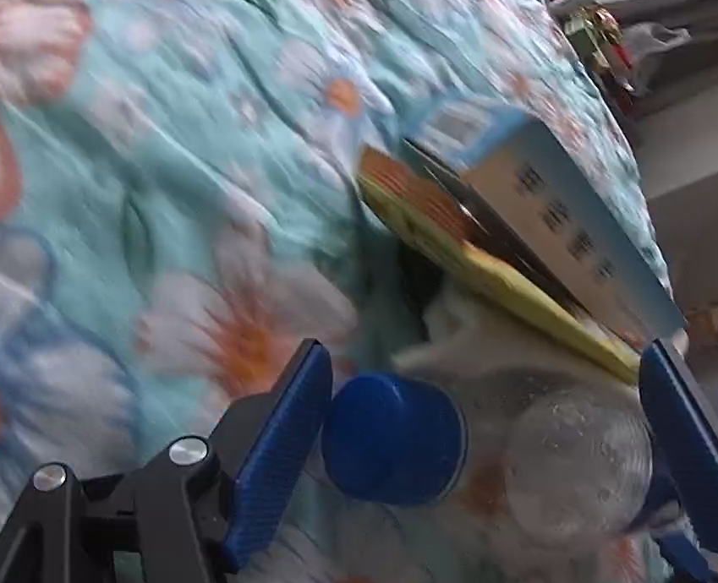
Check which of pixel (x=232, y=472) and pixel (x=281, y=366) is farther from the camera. pixel (x=281, y=366)
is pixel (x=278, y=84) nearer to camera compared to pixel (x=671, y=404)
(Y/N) N.
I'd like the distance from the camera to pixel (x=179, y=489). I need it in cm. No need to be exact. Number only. 8
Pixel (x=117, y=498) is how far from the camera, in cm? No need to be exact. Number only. 8
